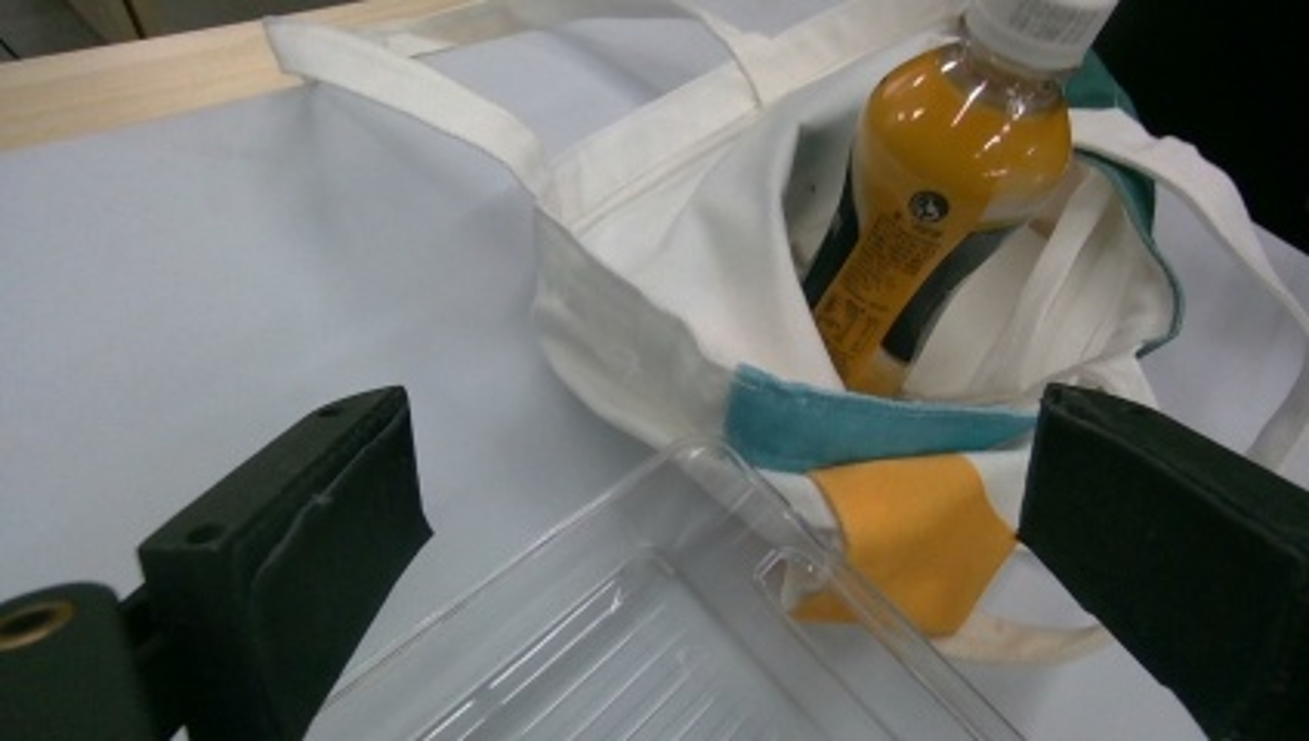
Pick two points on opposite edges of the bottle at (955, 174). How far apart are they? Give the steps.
Actual size ≈ 5.5 cm
Edges: (866, 106), (1020, 224)
Apparent size = sqrt((1020 - 866)^2 + (224 - 106)^2) = 194 px
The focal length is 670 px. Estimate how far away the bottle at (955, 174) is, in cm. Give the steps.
Depth = focal length * actual size / apparent size = 670 * 5.5 / 194 = 19.0 cm
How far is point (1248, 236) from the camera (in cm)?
23.6
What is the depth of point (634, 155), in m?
0.30
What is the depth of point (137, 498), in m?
0.21
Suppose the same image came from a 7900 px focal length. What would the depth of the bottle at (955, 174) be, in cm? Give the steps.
Depth = focal length * actual size / apparent size = 7900 * 5.5 / 194 = 224.0 cm
